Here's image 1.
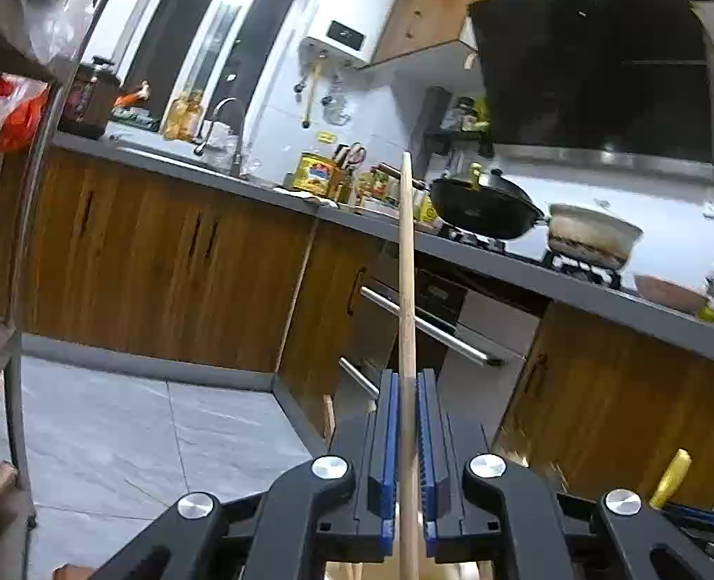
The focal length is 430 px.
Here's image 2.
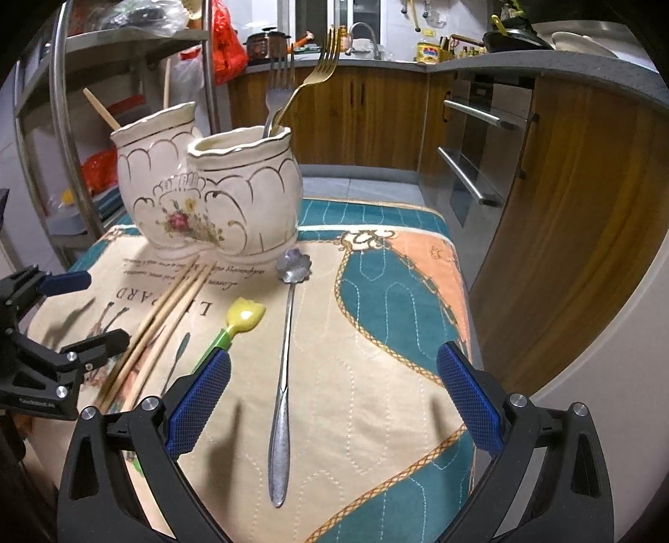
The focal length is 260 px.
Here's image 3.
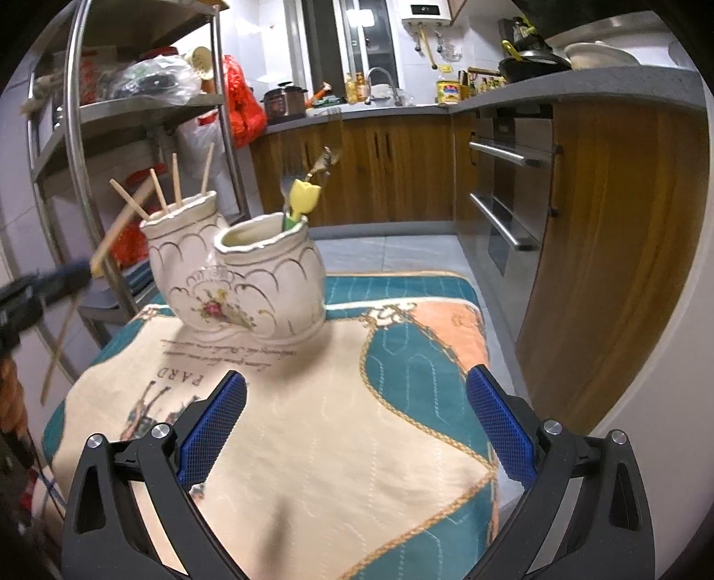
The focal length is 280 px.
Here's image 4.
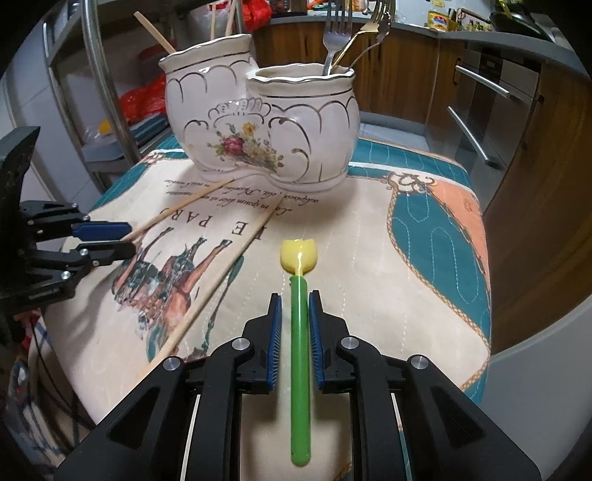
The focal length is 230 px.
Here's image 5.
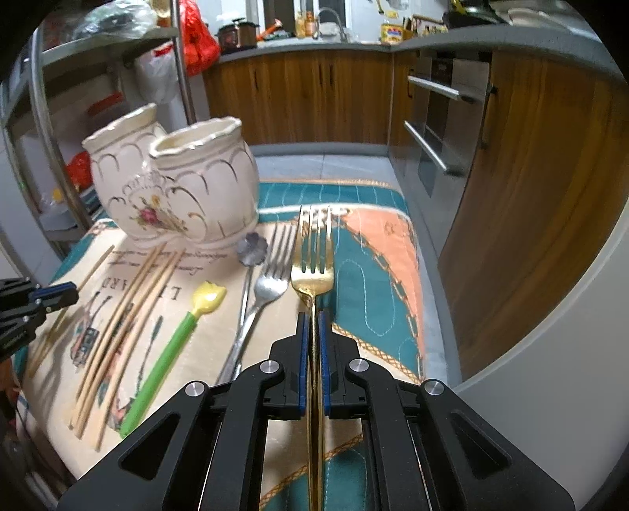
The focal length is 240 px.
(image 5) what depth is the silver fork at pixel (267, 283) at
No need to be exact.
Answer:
Roughly 0.17m from the viewpoint.
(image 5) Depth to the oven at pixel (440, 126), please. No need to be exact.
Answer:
Its depth is about 0.60m.
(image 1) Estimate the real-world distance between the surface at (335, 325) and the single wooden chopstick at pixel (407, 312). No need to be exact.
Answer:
It comes to 1.21m.
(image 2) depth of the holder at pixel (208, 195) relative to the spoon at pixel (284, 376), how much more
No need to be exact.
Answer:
Something like 0.02m.
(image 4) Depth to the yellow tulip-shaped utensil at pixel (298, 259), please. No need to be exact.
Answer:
It's 0.15m away.
